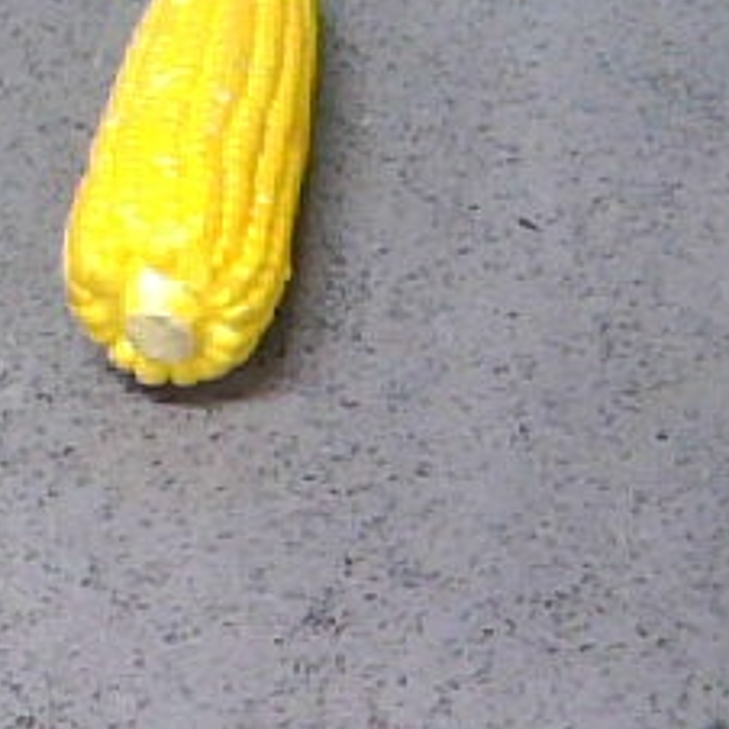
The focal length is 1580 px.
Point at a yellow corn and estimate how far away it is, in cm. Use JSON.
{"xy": [185, 198], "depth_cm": 34.4}
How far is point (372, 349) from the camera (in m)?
0.377
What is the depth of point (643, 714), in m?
0.312
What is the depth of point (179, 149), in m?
0.353
